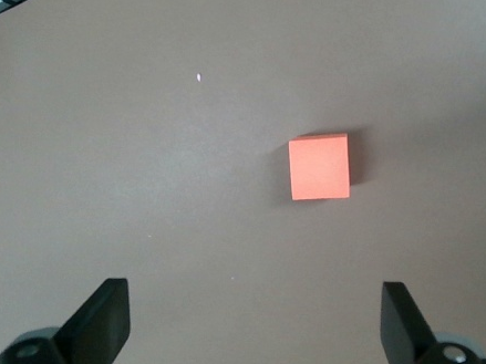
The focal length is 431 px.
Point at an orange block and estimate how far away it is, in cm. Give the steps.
Location: (319, 167)
Edge pixels: (318, 135), (321, 199)
Span in pixels = √((321 - 318)² + (199 - 135)²) = 64 px
Real span ≈ 6.7 cm
Depth = focal length × real span / span in pixels = 431 × 6.7 / 64 = 45.1 cm
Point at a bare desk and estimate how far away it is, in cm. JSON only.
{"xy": [478, 4], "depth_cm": 46.4}
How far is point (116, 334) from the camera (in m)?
0.140
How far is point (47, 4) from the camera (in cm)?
53.1
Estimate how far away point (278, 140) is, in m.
0.505
